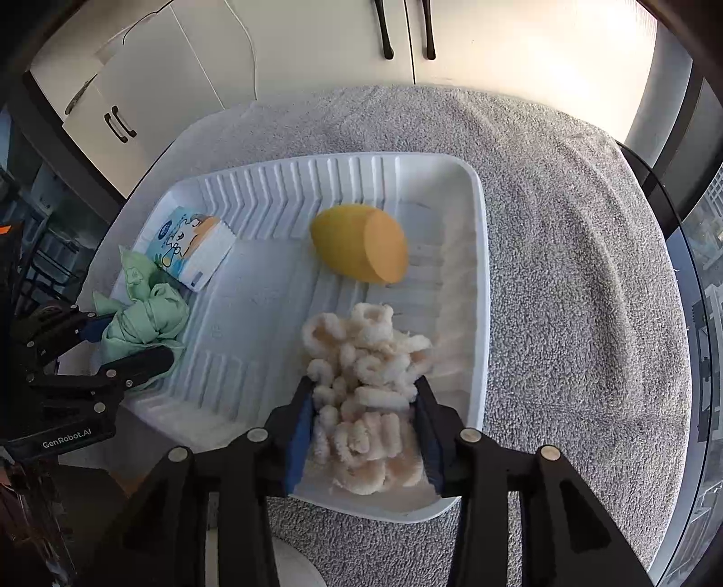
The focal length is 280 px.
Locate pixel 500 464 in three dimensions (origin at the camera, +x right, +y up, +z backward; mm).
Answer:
(38, -42, -62)

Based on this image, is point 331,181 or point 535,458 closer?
point 535,458

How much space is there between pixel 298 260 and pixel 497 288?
121 mm

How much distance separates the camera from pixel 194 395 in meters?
0.147

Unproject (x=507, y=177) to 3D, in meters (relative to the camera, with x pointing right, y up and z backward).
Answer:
(0.110, 0.104, -0.171)

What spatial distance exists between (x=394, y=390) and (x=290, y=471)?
47 millimetres

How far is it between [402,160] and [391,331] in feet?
0.370

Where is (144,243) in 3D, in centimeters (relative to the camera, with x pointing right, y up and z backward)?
(-19.4, 6.3, -18.5)

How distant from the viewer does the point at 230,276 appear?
0.176 m

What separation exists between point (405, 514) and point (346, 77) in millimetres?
512

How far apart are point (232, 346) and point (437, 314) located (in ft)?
0.396

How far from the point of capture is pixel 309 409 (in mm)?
96

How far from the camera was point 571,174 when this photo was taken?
16.5cm

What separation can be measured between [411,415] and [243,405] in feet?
0.318

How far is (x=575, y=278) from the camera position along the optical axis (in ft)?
0.441

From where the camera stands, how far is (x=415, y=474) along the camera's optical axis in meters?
0.087

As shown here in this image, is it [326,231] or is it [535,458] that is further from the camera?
[326,231]

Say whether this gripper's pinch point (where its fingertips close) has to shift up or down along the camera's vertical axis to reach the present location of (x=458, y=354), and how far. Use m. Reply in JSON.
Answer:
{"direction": "up", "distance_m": 0.020}

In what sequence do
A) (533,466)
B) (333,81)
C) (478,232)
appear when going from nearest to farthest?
(533,466), (478,232), (333,81)

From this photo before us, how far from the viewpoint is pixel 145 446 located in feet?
0.458

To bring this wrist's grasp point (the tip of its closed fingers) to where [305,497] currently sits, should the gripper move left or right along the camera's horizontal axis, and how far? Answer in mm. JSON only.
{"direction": "left", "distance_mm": 23}

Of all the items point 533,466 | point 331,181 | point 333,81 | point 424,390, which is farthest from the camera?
point 333,81

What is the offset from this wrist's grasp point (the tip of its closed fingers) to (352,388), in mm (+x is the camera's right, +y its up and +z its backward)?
(-5, 9, 27)

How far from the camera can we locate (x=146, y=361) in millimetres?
129

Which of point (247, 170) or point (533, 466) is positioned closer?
point (533, 466)

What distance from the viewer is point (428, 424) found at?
84 millimetres

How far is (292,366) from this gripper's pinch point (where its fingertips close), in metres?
0.042
